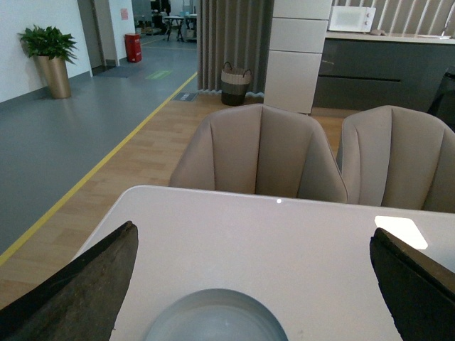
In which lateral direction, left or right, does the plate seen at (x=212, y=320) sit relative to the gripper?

Left.

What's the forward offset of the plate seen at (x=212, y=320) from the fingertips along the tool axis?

Approximately 0.184 metres.

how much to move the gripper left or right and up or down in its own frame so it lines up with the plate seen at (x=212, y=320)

0.030 metres left; 0.337 metres down.

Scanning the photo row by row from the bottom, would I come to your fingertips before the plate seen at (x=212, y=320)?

No.

